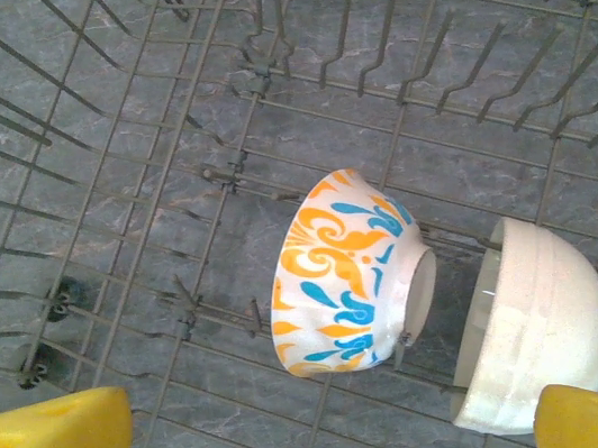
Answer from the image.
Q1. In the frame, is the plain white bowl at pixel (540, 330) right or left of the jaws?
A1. right

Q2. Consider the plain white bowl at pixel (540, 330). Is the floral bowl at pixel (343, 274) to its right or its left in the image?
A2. left

